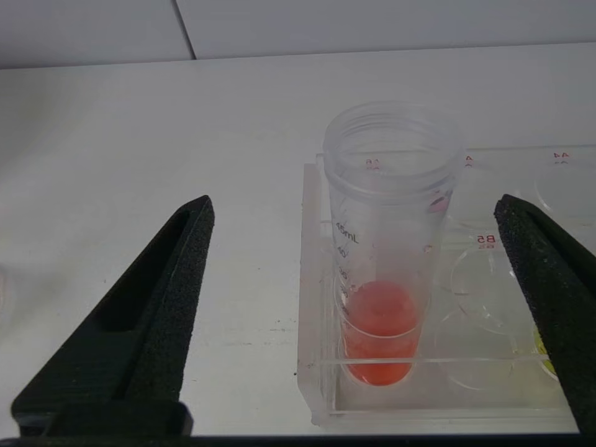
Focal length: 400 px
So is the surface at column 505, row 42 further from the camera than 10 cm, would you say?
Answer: yes
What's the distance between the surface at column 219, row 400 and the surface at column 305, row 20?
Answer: 25.7 cm
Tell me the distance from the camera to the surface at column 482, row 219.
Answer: 22.0 cm
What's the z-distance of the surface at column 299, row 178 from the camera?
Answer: 25.6 cm
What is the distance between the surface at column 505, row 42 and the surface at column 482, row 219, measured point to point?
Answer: 16.6 cm
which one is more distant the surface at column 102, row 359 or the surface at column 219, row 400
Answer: the surface at column 219, row 400
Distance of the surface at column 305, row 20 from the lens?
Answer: 29.2 cm
